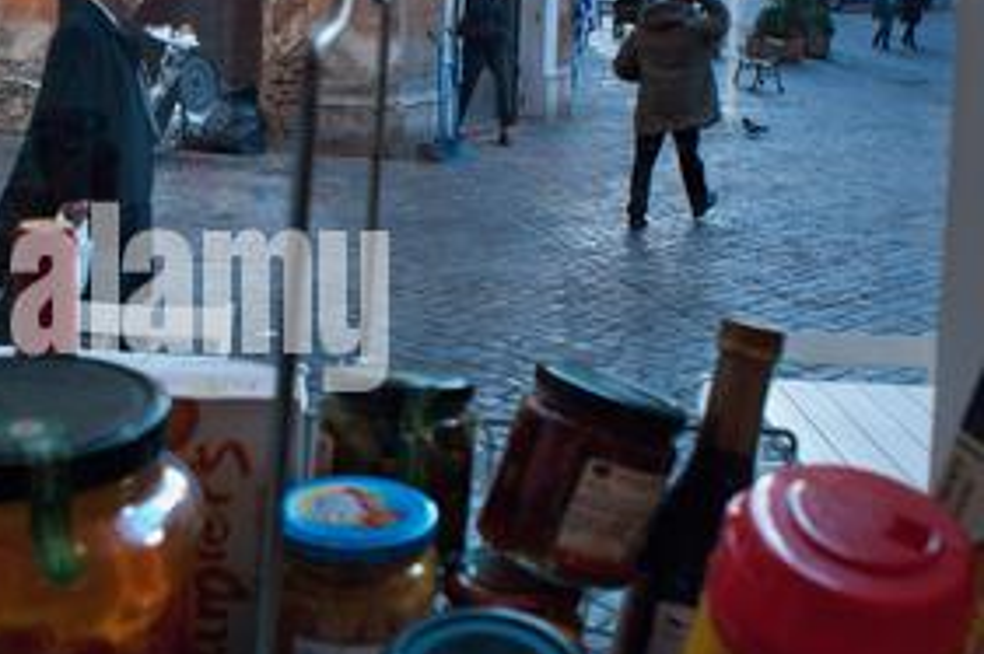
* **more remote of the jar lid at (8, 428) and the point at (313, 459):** the point at (313, 459)
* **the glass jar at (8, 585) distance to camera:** 1.33m
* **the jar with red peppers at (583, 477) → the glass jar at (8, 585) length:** 0.36m
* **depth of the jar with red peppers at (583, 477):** 1.52m
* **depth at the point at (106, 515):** 1.35m
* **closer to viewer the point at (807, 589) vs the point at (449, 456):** the point at (807, 589)
